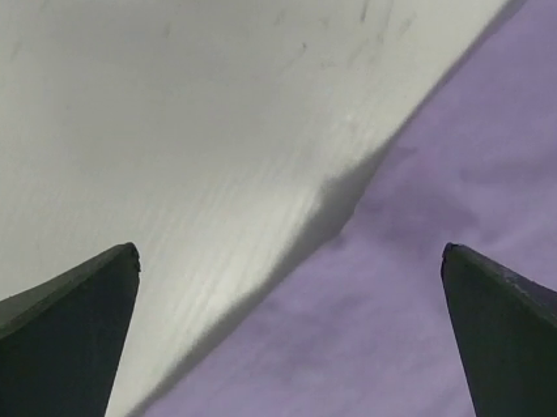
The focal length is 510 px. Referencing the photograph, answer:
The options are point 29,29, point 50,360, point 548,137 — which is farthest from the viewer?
point 548,137

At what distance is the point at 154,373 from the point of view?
0.881 ft

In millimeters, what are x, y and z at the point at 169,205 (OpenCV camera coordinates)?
(-52, -1, 243)

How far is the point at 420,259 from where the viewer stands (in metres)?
0.262

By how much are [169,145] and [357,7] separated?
105 millimetres

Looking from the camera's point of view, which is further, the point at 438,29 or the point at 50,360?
the point at 438,29

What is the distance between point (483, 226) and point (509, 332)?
169 mm

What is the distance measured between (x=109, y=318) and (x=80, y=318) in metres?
0.017

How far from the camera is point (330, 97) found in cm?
23.5

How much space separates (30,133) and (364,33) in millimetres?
156

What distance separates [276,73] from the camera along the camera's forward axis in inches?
9.05

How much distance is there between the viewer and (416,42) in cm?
23.1

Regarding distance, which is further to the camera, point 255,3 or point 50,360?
point 255,3

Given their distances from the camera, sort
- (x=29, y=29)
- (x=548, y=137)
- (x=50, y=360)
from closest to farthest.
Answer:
(x=50, y=360) < (x=29, y=29) < (x=548, y=137)

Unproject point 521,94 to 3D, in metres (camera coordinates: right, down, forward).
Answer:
(0.117, -0.055, 0.242)

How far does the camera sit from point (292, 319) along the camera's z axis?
0.266 metres

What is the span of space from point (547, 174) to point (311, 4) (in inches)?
5.73

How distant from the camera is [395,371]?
0.920 ft

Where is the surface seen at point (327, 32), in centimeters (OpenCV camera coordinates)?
(2.2, -7.9, 22.6)

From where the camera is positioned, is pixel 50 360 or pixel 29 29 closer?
pixel 50 360

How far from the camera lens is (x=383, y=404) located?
0.937 ft

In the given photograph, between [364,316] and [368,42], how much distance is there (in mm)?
138

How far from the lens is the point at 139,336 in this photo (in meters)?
0.262
